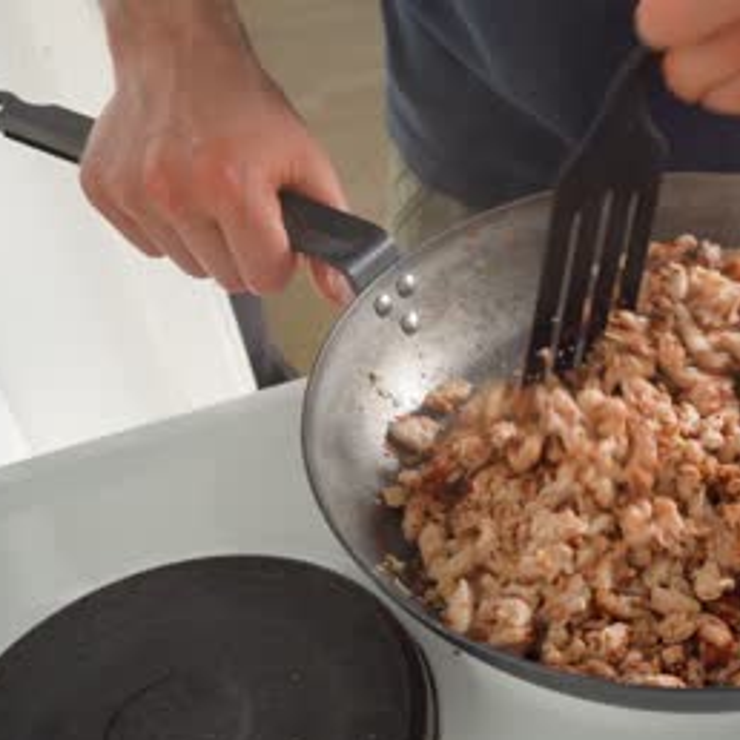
**Question:** Please, the length of the perforated spatula head at (600,225)? Reply in plain English.
**Answer:** Measured end to end, the perforated spatula head at (600,225) is approximately 13.9 cm.

